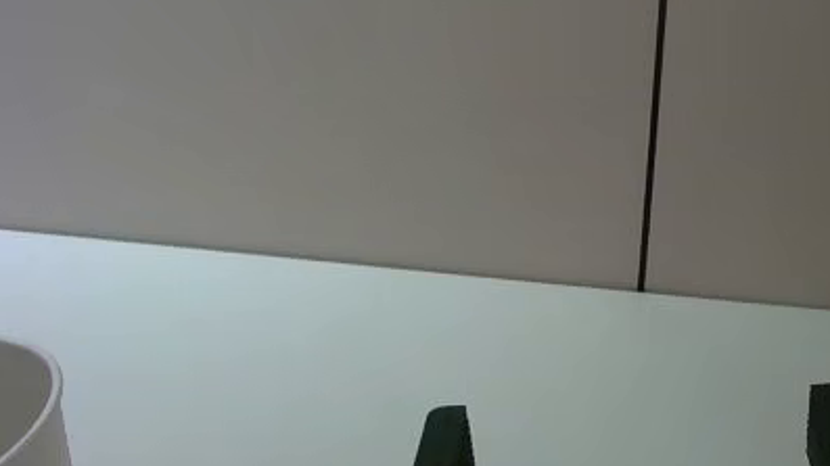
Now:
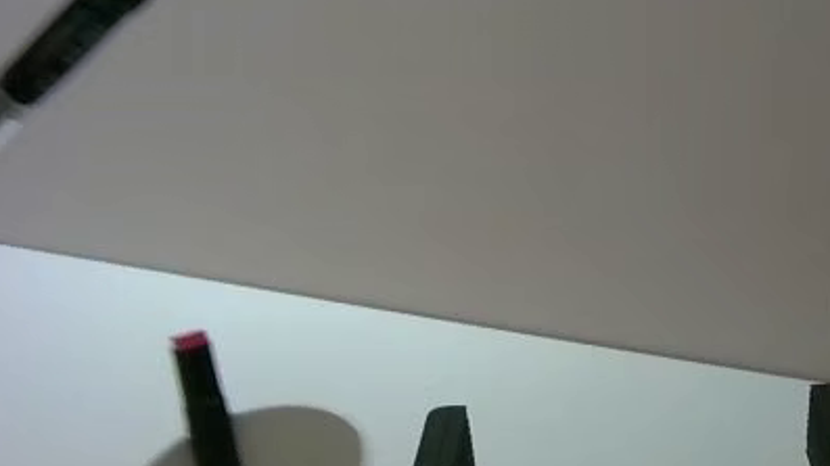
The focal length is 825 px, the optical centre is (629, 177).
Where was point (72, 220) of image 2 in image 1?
out of view
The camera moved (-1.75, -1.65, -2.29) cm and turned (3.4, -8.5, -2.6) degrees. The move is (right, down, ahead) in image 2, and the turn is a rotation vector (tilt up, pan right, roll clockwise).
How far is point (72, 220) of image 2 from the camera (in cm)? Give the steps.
Match in image 1: out of view, so can't triangulate
Depth ≈ 71.9 cm
